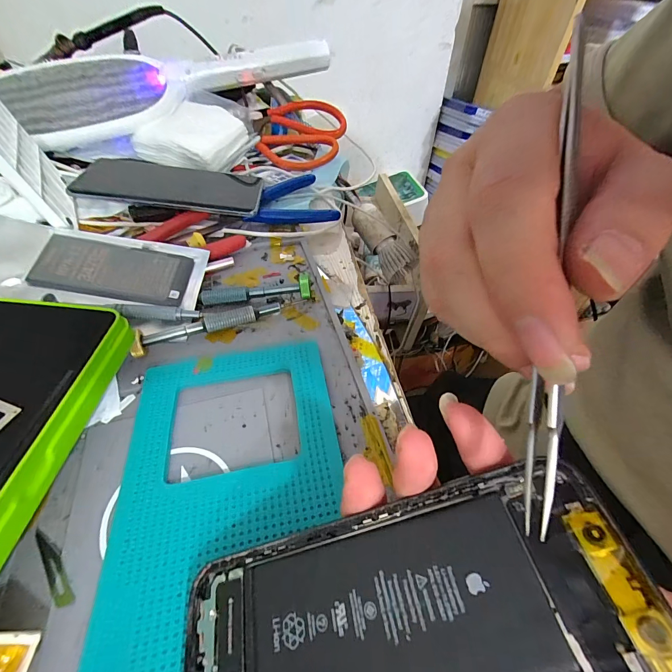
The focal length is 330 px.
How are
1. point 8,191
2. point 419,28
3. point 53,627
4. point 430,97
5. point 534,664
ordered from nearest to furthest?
point 534,664 < point 53,627 < point 8,191 < point 419,28 < point 430,97

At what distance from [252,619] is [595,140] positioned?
8.01 inches

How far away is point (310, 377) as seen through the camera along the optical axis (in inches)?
8.20

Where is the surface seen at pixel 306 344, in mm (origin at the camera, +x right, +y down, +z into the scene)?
(-20, 6, 225)

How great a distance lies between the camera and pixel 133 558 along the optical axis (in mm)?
147

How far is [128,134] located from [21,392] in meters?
0.307

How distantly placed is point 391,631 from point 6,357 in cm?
22.7

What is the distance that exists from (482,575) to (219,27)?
3.158 feet

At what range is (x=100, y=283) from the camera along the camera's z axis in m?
0.237

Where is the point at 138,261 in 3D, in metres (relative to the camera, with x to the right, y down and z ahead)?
(-0.150, -0.057, 0.254)

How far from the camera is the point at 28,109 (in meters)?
0.353

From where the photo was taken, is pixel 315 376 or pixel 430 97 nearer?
pixel 315 376

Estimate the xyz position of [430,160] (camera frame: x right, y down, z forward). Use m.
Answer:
(0.268, -0.500, 0.953)

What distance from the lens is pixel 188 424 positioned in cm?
19.3

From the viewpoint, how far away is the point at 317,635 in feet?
0.358

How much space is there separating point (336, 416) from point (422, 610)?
105 millimetres

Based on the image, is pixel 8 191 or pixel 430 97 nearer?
pixel 8 191

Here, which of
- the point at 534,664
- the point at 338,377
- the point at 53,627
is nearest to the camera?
the point at 534,664

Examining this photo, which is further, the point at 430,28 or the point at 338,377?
the point at 430,28

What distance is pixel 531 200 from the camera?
8.7 centimetres

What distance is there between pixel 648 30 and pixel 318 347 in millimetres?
303

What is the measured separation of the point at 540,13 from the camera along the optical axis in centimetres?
67.7

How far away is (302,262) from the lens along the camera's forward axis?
28.9cm
